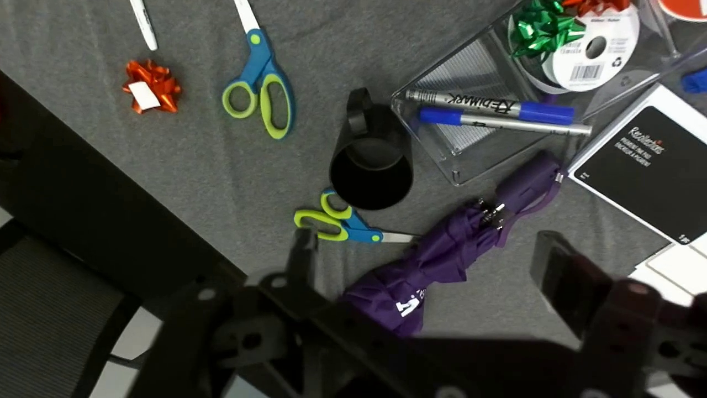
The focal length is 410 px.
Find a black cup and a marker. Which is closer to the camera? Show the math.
Black cup: pixel (372, 161), depth: about 46.1 cm
Marker: pixel (526, 111), depth: about 38.0 cm
Compare the depths: 38.0 < 46.1
Closer: marker
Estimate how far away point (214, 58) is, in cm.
45.0
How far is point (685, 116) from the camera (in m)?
0.411
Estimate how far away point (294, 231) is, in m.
0.576
